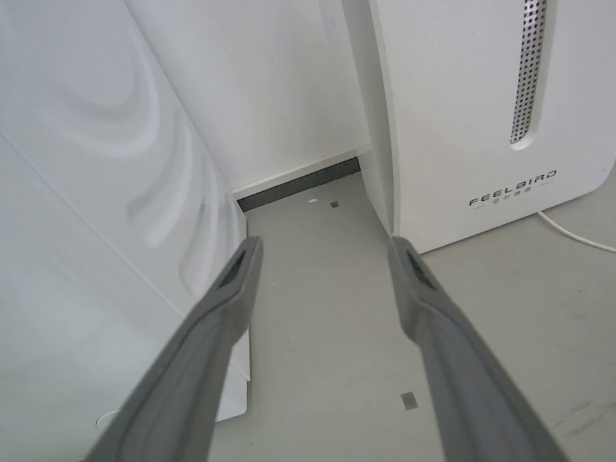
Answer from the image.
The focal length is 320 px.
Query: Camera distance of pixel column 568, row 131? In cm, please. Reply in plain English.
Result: 42.3 centimetres, roughly.
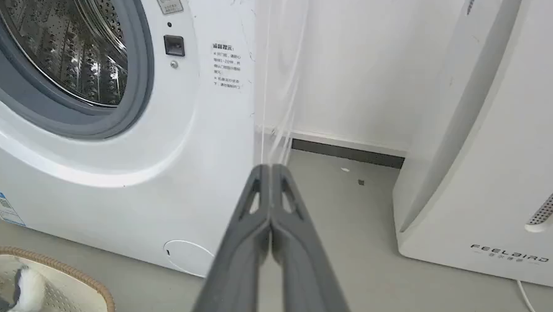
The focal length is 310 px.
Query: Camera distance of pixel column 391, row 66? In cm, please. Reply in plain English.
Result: 78.6 centimetres, roughly.
